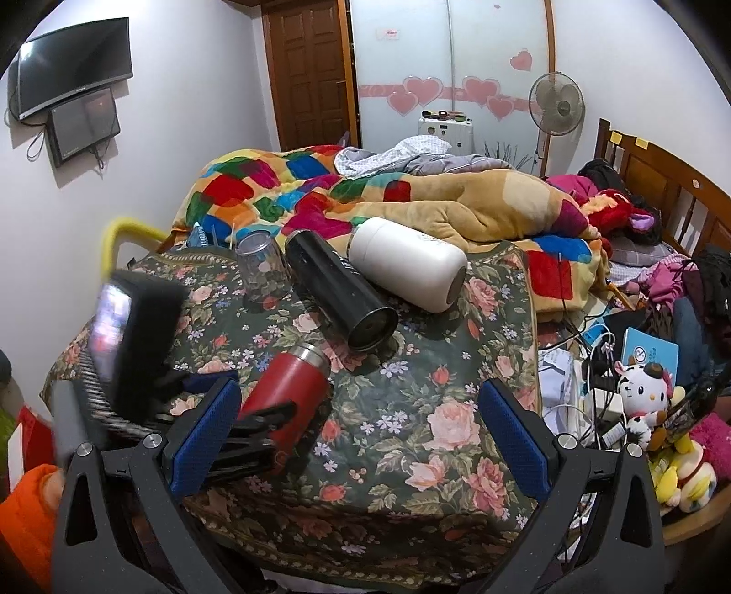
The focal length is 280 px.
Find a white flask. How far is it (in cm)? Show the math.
Pixel: (406, 265)
Edges: (394, 293), (418, 231)
Size in the image = sqrt((418 - 394)^2 + (293 - 231)^2) = 66 px
Physical size: about 7.8 cm
Depth = focal length * physical size / size in the image = 280 * 7.8 / 66 = 33.1 cm
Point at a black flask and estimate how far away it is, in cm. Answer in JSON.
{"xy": [340, 297], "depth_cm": 29.4}
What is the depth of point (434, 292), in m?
0.294
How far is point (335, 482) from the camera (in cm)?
21.3
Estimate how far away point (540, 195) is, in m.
0.541
